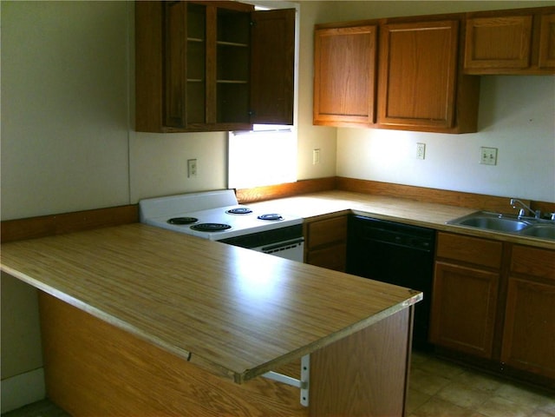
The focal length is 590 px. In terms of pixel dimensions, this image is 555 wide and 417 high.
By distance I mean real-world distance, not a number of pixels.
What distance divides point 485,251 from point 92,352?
6.85 ft

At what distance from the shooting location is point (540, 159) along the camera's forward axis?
3.57m

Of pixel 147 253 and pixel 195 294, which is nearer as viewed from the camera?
pixel 195 294

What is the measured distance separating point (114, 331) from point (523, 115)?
8.76ft

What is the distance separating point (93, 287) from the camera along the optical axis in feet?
7.11

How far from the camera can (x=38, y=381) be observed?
3031mm

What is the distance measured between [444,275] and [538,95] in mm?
1219

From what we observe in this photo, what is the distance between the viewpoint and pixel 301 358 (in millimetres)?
1751

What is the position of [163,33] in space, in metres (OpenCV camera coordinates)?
(-0.58, -0.89, 3.02)

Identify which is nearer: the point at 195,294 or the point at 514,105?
the point at 195,294

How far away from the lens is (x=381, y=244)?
3.70m

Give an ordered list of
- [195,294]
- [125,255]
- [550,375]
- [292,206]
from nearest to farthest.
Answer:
[195,294] → [125,255] → [550,375] → [292,206]

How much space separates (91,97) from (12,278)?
0.98m

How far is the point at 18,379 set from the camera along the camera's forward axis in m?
2.95

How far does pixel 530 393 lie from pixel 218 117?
7.66ft

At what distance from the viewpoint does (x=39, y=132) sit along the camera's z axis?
2863 millimetres

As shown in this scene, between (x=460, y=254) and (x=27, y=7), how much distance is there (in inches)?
101

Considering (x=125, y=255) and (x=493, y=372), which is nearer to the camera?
(x=125, y=255)

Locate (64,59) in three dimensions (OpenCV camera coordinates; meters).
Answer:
(-1.05, -0.73, 2.91)

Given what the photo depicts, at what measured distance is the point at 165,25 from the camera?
3008 millimetres

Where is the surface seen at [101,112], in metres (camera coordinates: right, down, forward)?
(-0.92, -0.50, 3.10)

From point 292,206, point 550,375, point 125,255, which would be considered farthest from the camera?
point 292,206

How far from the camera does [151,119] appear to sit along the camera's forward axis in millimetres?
3135
